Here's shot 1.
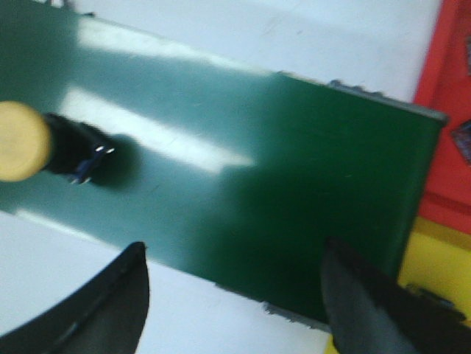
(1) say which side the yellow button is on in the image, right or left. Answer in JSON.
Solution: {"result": "left"}
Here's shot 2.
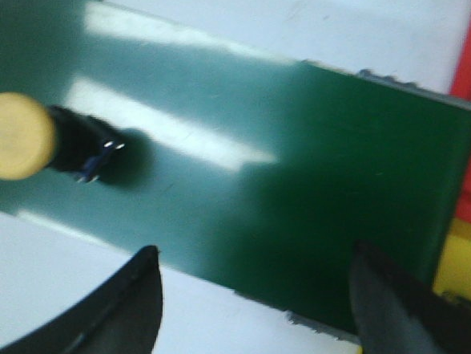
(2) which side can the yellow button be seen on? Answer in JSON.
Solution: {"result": "left"}
